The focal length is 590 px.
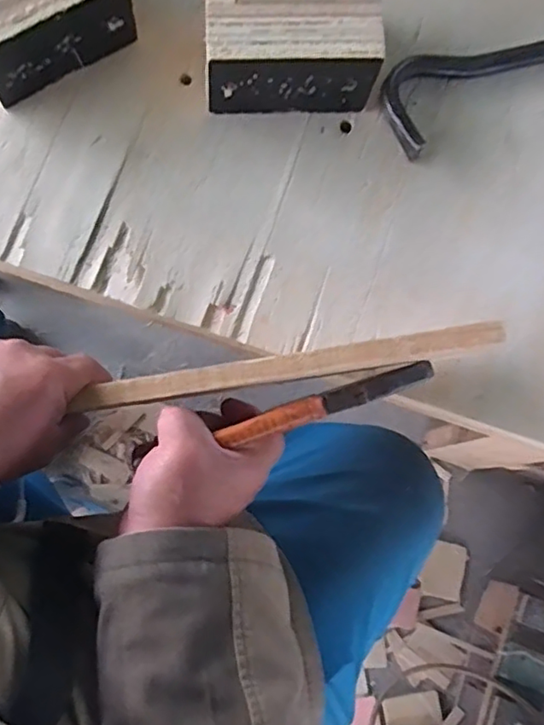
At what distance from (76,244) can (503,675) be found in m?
0.88

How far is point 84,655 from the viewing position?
325 mm

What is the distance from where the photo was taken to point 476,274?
1.523ft

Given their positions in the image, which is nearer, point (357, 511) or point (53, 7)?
point (53, 7)

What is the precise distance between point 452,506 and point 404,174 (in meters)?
0.76

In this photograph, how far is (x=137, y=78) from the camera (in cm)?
48.0

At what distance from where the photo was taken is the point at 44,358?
35.7cm

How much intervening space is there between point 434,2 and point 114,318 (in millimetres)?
767

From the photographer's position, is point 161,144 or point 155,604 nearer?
point 155,604

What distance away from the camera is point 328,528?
0.51 meters

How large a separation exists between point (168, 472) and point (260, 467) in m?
0.07

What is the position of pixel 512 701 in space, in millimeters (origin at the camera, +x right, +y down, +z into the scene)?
(353, 505, 892)

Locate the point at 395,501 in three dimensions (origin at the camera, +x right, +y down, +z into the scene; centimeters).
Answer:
(10.9, 12.6, 53.9)

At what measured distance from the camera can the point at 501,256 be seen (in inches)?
18.48

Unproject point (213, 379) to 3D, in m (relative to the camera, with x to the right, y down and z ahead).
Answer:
(-0.038, 0.012, 0.372)

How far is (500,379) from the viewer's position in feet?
1.47

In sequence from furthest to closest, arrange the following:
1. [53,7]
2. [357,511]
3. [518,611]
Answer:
[518,611] → [357,511] → [53,7]

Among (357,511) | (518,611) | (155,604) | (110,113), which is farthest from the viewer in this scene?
(518,611)

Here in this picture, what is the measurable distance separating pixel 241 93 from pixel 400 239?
0.16 m

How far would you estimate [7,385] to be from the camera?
13.45 inches

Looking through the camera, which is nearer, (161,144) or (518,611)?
(161,144)

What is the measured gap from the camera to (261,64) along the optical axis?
424 mm

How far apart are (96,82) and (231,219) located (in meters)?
0.16
